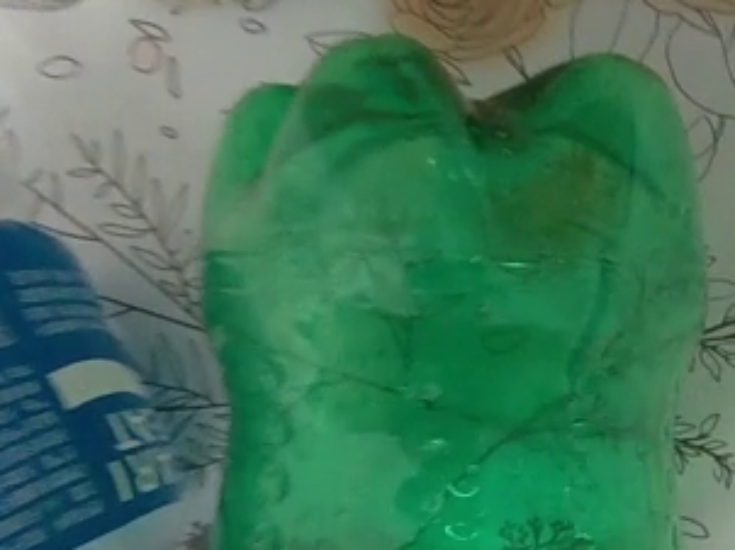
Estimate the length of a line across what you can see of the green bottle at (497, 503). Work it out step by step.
Physical size: about 5.3 cm
Endpoints: (220, 503), (672, 503)
Apparent size = 672 - 220 = 452 px
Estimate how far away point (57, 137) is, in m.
0.168
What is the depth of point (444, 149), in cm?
9.7
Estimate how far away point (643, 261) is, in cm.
10.3
